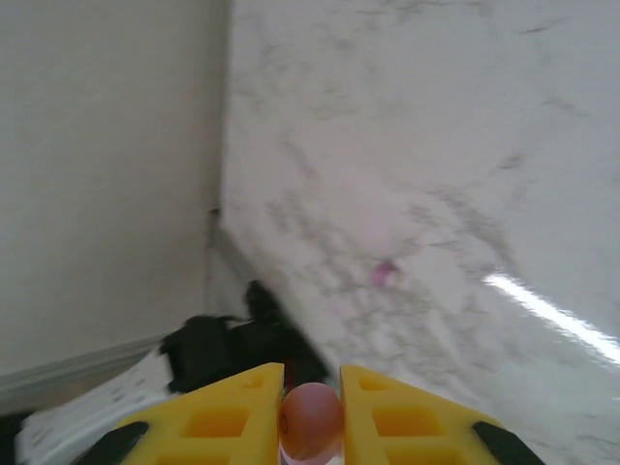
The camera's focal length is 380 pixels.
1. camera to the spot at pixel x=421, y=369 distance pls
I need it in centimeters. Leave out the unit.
31.3
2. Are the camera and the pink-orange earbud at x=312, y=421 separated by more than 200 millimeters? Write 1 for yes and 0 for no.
0
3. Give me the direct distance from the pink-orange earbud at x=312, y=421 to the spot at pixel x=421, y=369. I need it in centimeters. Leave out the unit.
26.0
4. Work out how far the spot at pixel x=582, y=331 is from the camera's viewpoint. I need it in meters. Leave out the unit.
0.206
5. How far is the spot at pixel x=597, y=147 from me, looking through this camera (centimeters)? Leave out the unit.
18.8
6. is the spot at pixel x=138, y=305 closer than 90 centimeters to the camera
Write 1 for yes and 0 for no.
1
